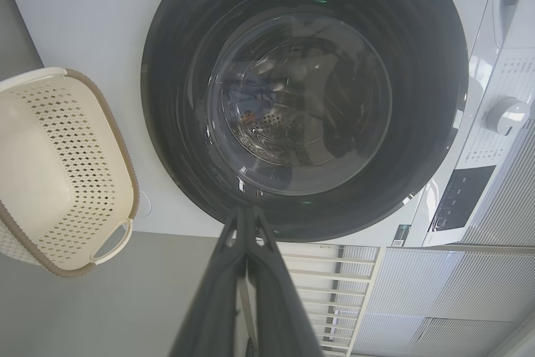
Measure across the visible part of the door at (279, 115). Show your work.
Physical span ~ 44.2 cm
Endpoints: (145, 115), (453, 115)
Span in pixels = 453 - 145 = 308 px
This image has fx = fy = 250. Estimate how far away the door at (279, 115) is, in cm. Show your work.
Distance = focal length * physical span / span in pixels = 250 * 44.2 / 308 = 35.9 cm
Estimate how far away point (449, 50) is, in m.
0.288
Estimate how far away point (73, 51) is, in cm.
39.6
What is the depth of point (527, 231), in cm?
61.6
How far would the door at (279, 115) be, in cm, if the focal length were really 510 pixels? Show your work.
Distance = focal length * physical span / span in pixels = 510 * 44.2 / 308 = 73.2 cm
